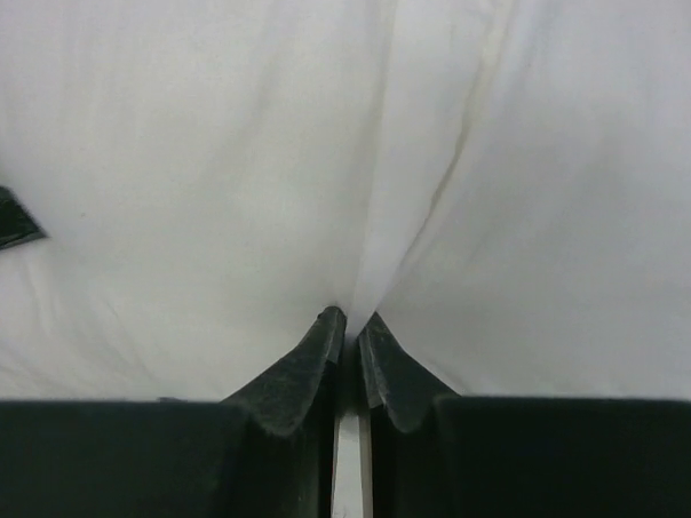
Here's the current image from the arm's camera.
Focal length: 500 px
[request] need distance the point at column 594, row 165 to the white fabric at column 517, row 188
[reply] 2.1 centimetres.
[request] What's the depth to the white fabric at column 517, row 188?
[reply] 13.7 centimetres.
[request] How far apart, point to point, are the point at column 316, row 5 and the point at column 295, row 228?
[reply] 6.3 centimetres.
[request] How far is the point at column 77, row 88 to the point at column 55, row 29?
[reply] 1.8 centimetres.
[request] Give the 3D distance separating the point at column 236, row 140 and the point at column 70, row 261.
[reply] 9.2 centimetres.
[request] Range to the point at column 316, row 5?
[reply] 12.7 centimetres.
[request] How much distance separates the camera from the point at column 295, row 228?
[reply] 15.5 centimetres.
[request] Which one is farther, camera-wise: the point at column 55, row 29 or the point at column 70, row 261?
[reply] The point at column 70, row 261.
